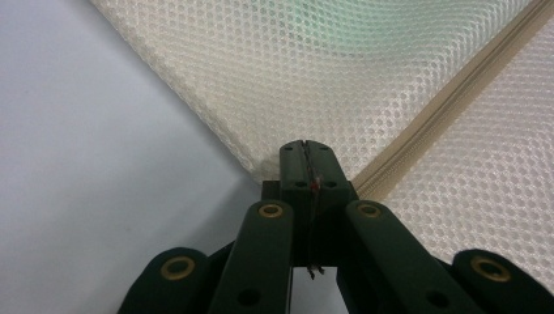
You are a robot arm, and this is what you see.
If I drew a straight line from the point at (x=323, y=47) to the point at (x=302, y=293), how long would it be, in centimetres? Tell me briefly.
roughly 11.2 centimeters

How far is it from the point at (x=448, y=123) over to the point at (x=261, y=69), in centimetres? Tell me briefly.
That's roughly 9.3 centimeters.

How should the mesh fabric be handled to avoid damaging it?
Grip it gently and avoid snagging or tearing its open weave.

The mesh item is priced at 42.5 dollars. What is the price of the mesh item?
The mesh item costs 42.5 dollars.

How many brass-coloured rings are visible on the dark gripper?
Four rings

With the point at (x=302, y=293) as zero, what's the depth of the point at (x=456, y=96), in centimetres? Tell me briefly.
The point at (x=456, y=96) is farther by 4.0 centimeters.

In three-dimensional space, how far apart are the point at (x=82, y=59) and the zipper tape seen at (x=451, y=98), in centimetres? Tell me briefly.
Approximately 17.2 centimeters.

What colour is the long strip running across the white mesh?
Tan or light brown

